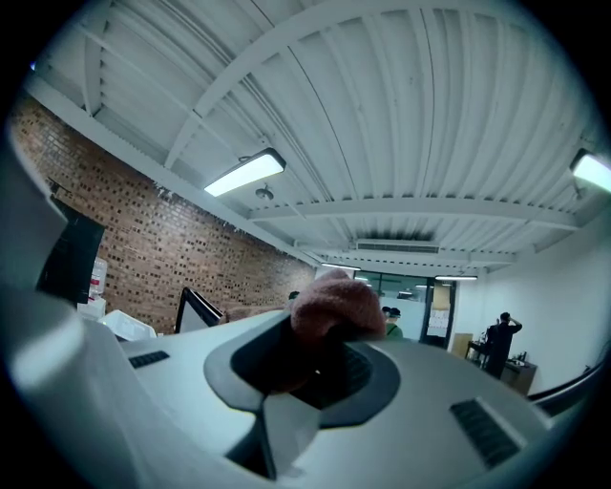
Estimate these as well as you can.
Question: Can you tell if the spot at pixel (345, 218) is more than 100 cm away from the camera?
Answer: yes

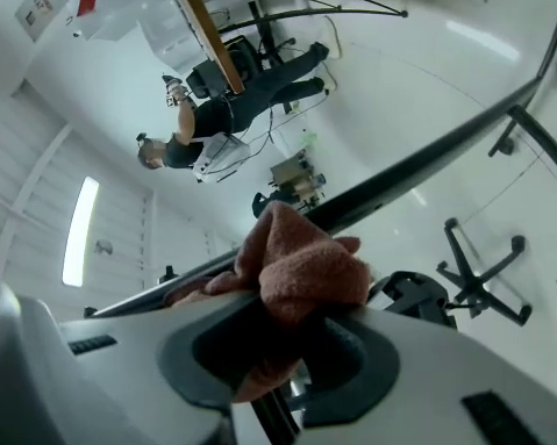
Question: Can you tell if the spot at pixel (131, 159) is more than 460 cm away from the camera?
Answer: no

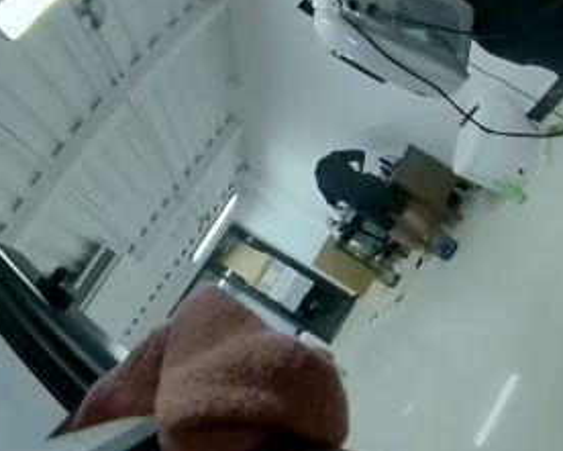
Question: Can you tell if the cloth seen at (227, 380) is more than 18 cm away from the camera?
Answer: no

